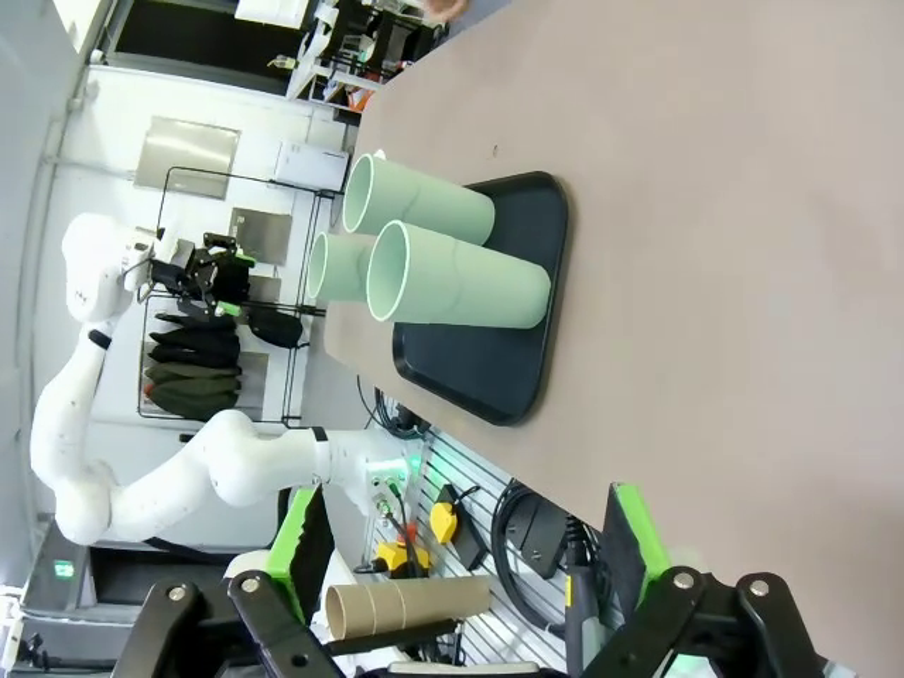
What's the span of the cup seen at (428, 278) along its longest direction in centimeters? Answer: Approximately 16.9 cm
How wide should I open the fingers to get around the cup seen at (428, 278) in centimeters? Answer: Approximately 7.2 cm
Compare the depth of the tray and the cardboard tube seen at (387, 606). Which is farther? Answer: The cardboard tube
What distance separates the cup seen at (428, 278) from the cardboard tube seen at (387, 606) in centimeters? Answer: Approximately 49.4 cm
